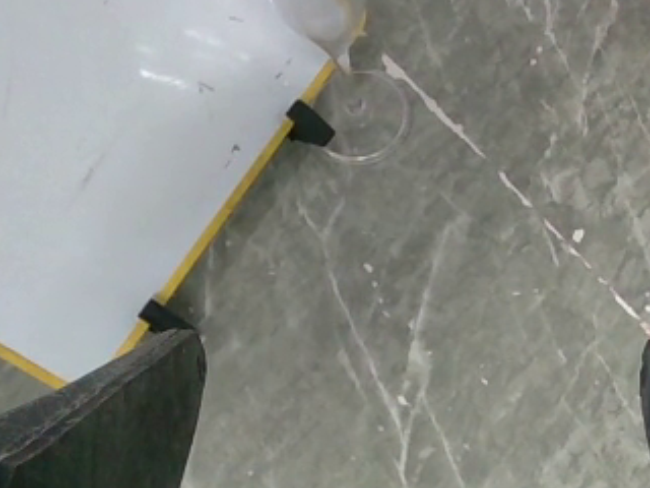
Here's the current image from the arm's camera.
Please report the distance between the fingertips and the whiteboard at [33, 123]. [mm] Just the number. 361
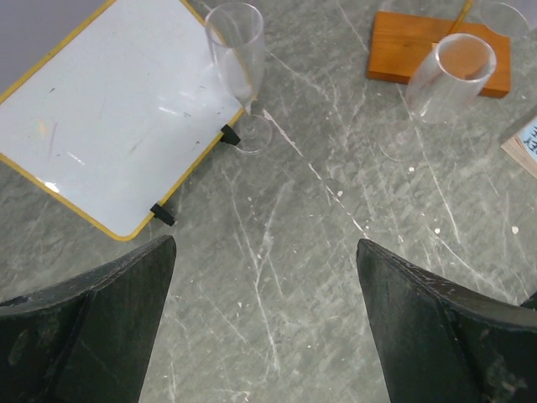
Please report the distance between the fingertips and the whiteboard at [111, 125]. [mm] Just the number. 345
